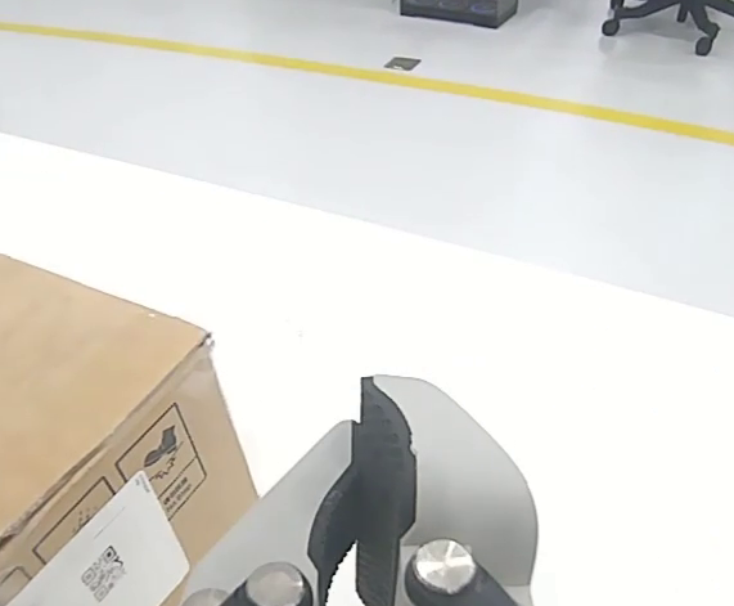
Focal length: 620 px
Input: what's the real distance the spot at (x=184, y=378) to the spot at (x=474, y=523)
(in centimeters) Number only.
Output: 18.0
Input: Say the depth of the spot at (x=157, y=28). (in centimeters) Number only.
Output: 305.2
Input: Checking: how far is the spot at (x=705, y=432) from my camera right now, in centimeters? Number only.
Output: 39.2
Input: Which is closer: the spot at (x=206, y=227), the spot at (x=184, y=378)?
Output: spot at (x=184, y=378)
Input: How far off is the spot at (x=474, y=523) from whoever took this picture, in centimeters? Number only.
Output: 9.5
